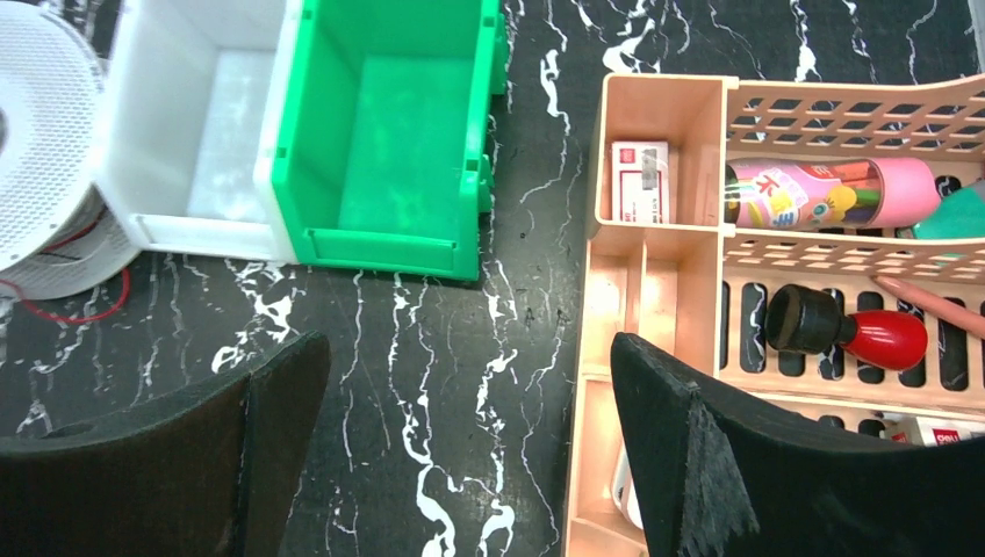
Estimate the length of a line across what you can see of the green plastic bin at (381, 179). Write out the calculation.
Actual span: about 12.2 cm
Edges: (283, 117), (484, 142)
Apparent span = sqrt((484 - 283)^2 + (142 - 117)^2) = 203 px
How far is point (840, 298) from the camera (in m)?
0.322
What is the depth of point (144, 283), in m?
0.373
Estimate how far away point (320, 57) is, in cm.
31.6
